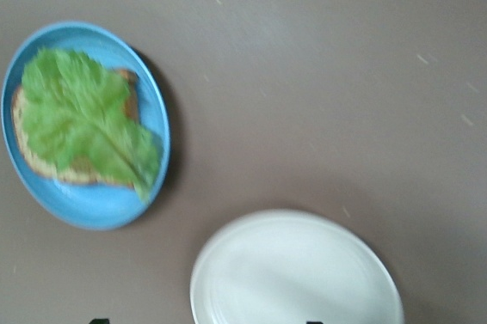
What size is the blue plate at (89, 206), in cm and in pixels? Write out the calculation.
Real size ≈ 19.9 cm
Opposite edges: (52, 25), (119, 226)
Size in the image = √((119 - 52)² + (226 - 25)²) = 212 px
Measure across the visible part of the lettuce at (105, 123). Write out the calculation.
Real size ≈ 13.0 cm
Opposite edges: (25, 94), (153, 141)
Size in the image = √((153 - 25)² + (141 - 94)²) = 136 px
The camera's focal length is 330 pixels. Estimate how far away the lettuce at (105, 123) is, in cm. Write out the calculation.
Distance from the camera = focal length · real size / size in the image = 330 · 13.0 / 136 = 31.5 cm
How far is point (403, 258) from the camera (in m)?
0.281
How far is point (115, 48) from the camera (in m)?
0.293
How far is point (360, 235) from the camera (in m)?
0.288
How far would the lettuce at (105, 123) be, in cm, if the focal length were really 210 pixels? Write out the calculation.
Distance from the camera = focal length · real size / size in the image = 210 · 13.0 / 136 = 20.1 cm
